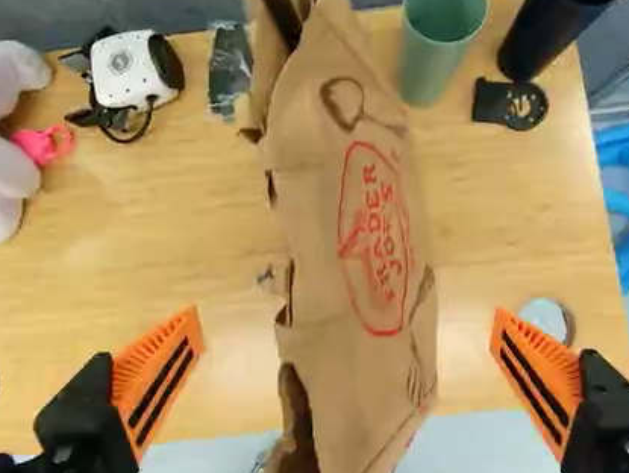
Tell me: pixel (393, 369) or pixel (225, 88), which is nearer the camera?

Pixel (393, 369).

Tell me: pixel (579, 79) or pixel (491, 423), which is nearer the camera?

Pixel (579, 79).

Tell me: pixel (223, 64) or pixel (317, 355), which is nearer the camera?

Pixel (317, 355).

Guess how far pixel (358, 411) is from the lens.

Approx. 9.3 inches.

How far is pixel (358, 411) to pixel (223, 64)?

Approx. 20.3 inches.

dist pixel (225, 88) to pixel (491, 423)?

Approx. 46.9 inches.

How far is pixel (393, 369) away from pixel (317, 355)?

Approx. 4.0 inches.

